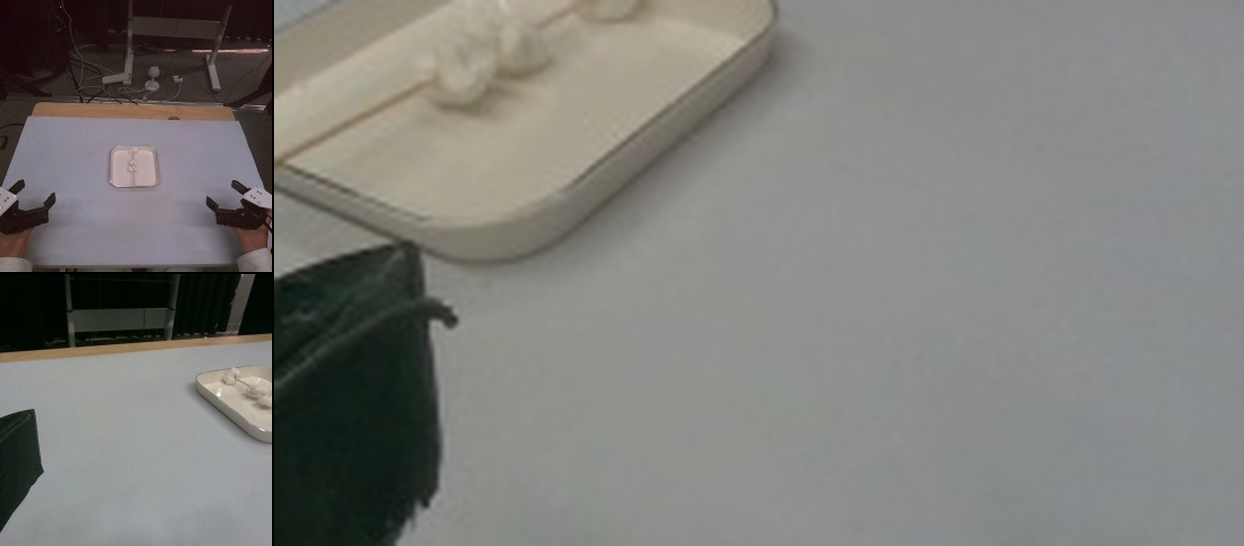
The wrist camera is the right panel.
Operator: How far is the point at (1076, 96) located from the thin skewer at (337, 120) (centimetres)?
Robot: Roughly 23.5 centimetres in a straight line.
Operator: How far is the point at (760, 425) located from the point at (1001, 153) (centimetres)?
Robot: Roughly 12.1 centimetres in a straight line.
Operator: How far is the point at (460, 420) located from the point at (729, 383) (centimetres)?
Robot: Roughly 5.9 centimetres in a straight line.
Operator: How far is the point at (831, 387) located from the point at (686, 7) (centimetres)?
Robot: Roughly 18.6 centimetres in a straight line.
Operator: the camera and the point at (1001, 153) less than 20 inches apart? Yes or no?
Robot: yes
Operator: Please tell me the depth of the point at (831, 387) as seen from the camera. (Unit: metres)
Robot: Somewhere near 0.228 metres.
